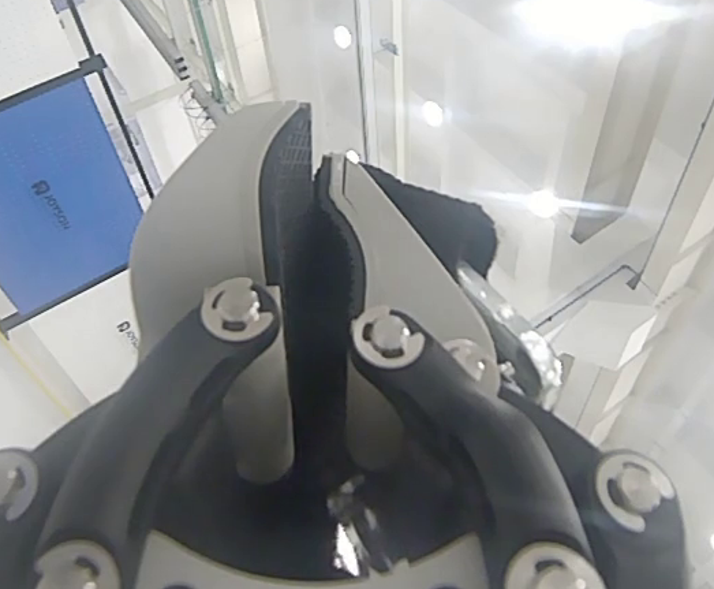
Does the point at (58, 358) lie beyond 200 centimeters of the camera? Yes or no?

Yes.

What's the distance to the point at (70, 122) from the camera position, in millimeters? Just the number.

3273

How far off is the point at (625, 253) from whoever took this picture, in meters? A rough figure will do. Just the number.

5.27

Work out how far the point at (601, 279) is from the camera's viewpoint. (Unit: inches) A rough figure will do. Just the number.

216

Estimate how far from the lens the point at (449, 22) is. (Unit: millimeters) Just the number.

4916

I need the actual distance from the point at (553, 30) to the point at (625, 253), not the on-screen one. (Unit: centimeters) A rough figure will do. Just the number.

190

